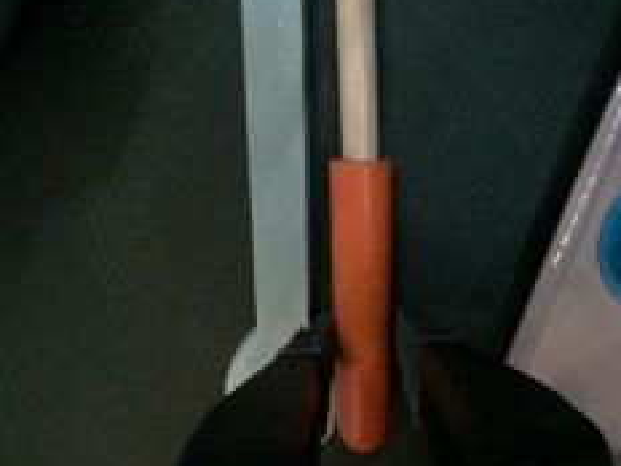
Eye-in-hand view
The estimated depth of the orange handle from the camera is 13 centimeters.
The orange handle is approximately 2 centimeters in width.
